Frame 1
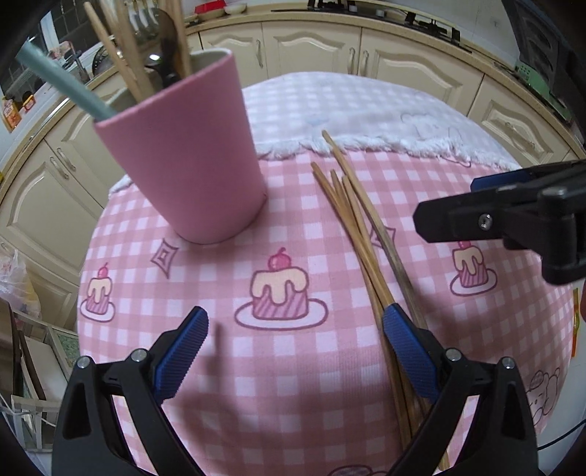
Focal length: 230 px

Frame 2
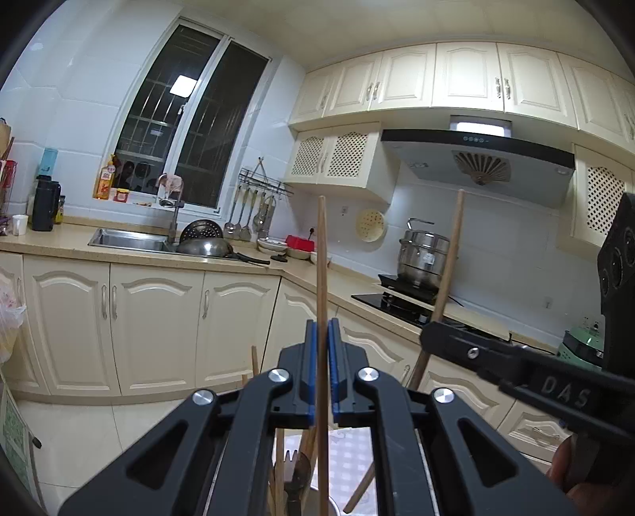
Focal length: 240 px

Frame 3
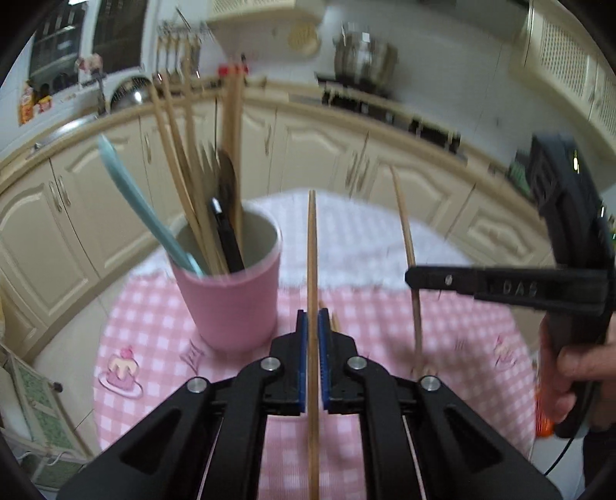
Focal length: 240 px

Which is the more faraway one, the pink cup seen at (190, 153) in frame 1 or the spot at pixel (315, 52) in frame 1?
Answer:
The spot at pixel (315, 52) in frame 1
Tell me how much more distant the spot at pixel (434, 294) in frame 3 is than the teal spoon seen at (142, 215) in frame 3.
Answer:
About 20.6 centimetres
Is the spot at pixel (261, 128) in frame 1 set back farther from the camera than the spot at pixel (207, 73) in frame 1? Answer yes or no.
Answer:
Yes
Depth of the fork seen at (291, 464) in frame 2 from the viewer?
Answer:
About 14.7 centimetres
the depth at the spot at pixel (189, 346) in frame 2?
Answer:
About 100.1 centimetres
